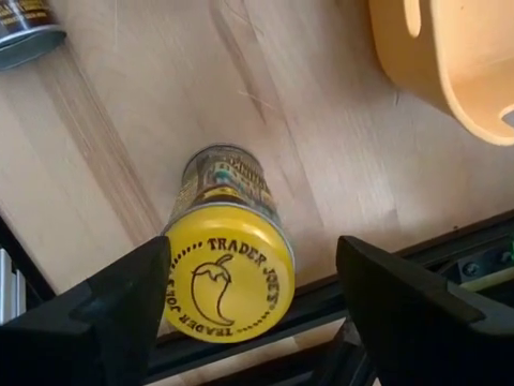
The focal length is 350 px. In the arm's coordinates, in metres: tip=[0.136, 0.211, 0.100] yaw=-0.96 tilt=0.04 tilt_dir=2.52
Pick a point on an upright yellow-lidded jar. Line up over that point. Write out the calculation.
Upright yellow-lidded jar: pixel (228, 281)
Where the gripper would land: (258, 251)
Offset right in the image ≈ -0.009 m
Offset up in the image ≈ -0.009 m
Image right, in the arm's axes = (cos(yaw), sin(yaw)) = (cos(-0.96), sin(-0.96)) = (0.574, -0.819)
Image up, in the arm's axes = (-sin(yaw), cos(yaw)) = (0.819, 0.574)
Move = offset right × image right + offset up × image up = -0.009 × (0.574, -0.819) + (-0.009) × (0.819, 0.574) = (-0.013, 0.002) m
New position = tip + move = (0.136, 0.211) + (-0.013, 0.002) = (0.123, 0.213) m
Distance to move = √((-0.013)² + 0.002²) = 0.013 m
Lined up already (within 0.02 m)? 0.013 < 0.02, so yes
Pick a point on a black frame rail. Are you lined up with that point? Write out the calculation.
Black frame rail: pixel (482, 248)
Where the gripper would land: (258, 251)
Offset right in the image ≈ 0.138 m
Offset up in the image ≈ -0.048 m
Image right, in the arm's axes = (cos(yaw), sin(yaw)) = (cos(-0.96), sin(-0.96)) = (0.574, -0.819)
Image up, in the arm's axes = (-sin(yaw), cos(yaw)) = (0.819, 0.574)
Move = offset right × image right + offset up × image up = 0.138 × (0.574, -0.819) + (-0.048) × (0.819, 0.574) = (0.040, -0.141) m
New position = tip + move = (0.136, 0.211) + (0.040, -0.141) = (0.176, 0.070) m
Distance to move = √(0.040² + (-0.141)²) = 0.147 m
Lined up (within 0.02 m)? 0.147 ≥ 0.02, so no
